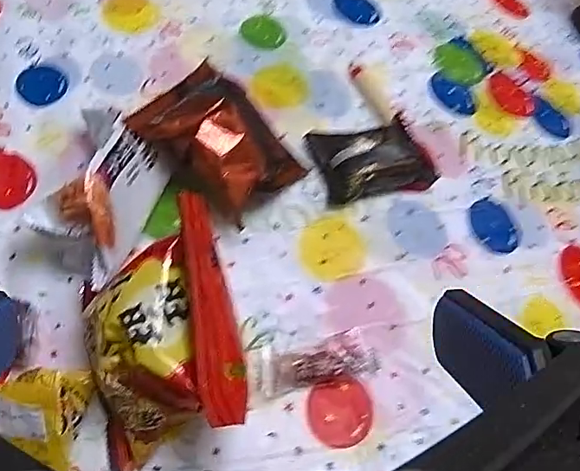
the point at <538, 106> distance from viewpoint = 50.7 cm
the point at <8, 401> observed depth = 26.9 cm
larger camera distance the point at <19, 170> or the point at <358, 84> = The point at <358, 84>
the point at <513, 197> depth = 44.0 cm
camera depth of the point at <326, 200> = 40.9 cm
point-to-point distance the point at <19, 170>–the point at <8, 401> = 16.4 cm
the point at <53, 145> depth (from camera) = 39.4 cm
